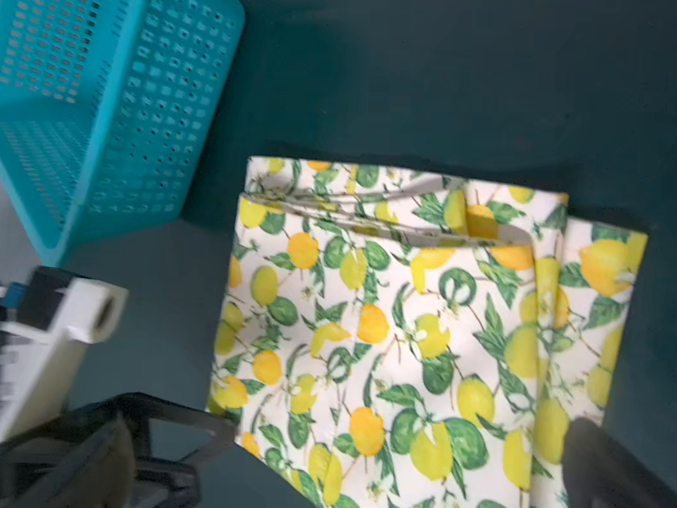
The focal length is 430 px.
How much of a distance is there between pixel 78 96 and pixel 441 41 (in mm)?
506

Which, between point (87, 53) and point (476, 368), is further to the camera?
point (87, 53)

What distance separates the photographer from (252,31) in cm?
35.6

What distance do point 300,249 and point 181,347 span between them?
0.189 meters

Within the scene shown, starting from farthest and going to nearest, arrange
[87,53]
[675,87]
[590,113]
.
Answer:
[87,53]
[590,113]
[675,87]

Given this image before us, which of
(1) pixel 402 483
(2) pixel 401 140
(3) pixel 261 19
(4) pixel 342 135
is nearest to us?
(1) pixel 402 483

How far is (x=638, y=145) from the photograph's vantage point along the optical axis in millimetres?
189

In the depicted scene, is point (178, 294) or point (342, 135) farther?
point (178, 294)

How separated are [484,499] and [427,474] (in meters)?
0.028

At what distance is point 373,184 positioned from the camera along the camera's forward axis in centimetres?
25.7

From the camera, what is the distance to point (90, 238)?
0.336 meters

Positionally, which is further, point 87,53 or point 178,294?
point 87,53

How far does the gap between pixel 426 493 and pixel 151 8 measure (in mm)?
318

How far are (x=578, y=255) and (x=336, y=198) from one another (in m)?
0.138

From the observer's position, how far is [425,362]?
0.228m

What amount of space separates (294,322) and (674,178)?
212 mm

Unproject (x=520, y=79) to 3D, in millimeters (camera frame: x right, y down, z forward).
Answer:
(97, -87, 219)

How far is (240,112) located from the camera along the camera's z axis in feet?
1.188

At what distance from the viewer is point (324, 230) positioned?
263 mm

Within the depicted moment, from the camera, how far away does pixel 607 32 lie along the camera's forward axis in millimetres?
195

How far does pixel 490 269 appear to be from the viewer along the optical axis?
0.204 metres

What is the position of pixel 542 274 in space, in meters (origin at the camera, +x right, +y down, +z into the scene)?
(0.094, 0.008, 0.202)

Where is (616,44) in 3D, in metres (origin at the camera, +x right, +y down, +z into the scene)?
(0.131, -0.092, 0.193)
